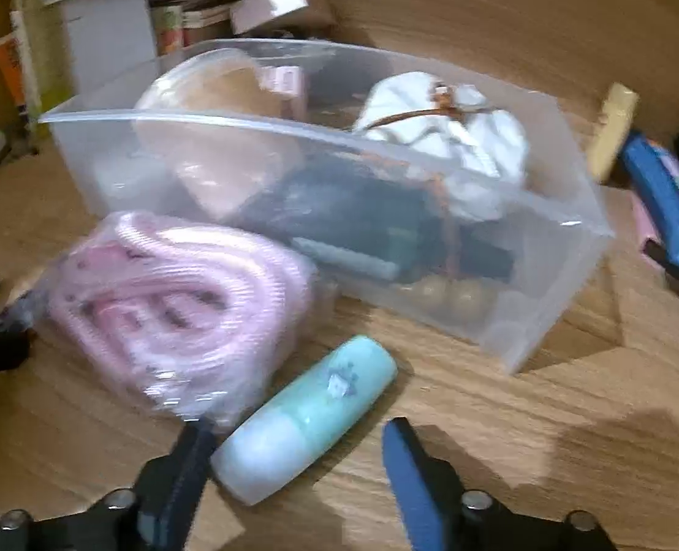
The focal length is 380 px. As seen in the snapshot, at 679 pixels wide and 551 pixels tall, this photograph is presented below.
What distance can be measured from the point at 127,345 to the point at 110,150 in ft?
0.334

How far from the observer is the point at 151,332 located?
11.3cm

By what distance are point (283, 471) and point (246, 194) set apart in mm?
101

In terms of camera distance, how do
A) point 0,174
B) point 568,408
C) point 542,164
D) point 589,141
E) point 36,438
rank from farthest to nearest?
point 589,141, point 0,174, point 542,164, point 568,408, point 36,438

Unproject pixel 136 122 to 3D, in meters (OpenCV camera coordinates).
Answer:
(-0.081, -0.067, 0.132)

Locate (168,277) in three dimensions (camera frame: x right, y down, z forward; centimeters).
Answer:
(-6.5, -0.1, 13.4)

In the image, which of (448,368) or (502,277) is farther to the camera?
(448,368)

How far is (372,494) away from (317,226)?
0.317 feet

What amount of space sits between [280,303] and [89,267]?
84mm

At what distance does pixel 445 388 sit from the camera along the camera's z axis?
137 millimetres

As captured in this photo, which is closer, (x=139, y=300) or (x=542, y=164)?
(x=139, y=300)

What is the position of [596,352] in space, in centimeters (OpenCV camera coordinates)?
(13.2, 3.3, 15.7)

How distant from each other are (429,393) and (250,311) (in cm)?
7.2

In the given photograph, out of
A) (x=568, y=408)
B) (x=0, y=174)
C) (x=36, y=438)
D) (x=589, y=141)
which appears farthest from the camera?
(x=589, y=141)

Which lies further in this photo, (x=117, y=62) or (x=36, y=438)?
(x=117, y=62)

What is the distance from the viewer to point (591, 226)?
3.61 inches

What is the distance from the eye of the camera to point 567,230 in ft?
0.317

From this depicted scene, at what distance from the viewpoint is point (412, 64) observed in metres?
0.219

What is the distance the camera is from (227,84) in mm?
140

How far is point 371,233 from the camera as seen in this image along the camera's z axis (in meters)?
0.134

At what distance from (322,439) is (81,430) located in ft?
0.300

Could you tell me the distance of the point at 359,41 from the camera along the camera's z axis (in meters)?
0.334

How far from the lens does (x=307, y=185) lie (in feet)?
0.421
